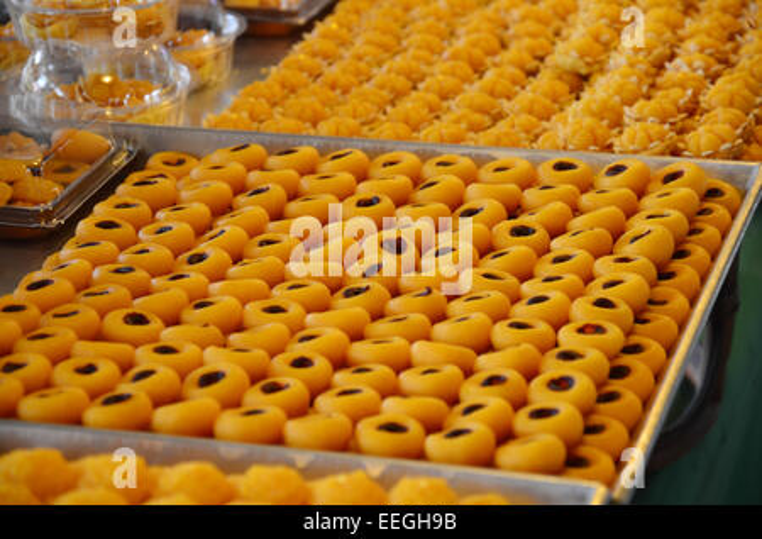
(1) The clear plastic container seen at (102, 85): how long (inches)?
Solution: ~4.9 in
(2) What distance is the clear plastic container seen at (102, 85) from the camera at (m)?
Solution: ~1.238 m
